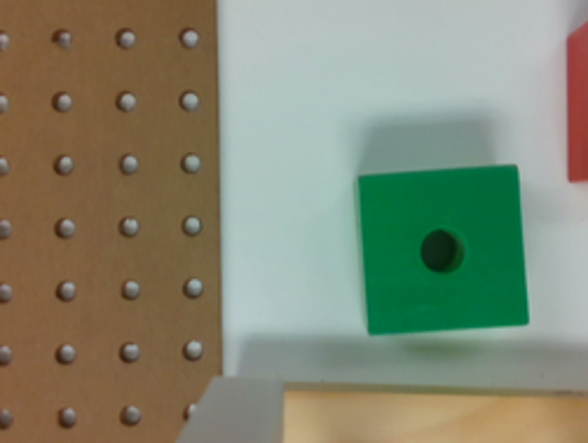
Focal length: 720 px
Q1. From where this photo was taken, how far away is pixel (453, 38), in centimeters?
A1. Somewhere near 29.4 cm.

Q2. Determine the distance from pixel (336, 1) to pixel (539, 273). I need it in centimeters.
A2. I get 14.0 cm.

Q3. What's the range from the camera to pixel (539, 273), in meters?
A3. 0.294 m or so.

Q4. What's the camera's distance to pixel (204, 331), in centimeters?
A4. 29.5 cm.

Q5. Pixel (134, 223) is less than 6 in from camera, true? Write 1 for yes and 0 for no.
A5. 0

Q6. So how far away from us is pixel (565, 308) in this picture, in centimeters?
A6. 29.3 cm from the camera.

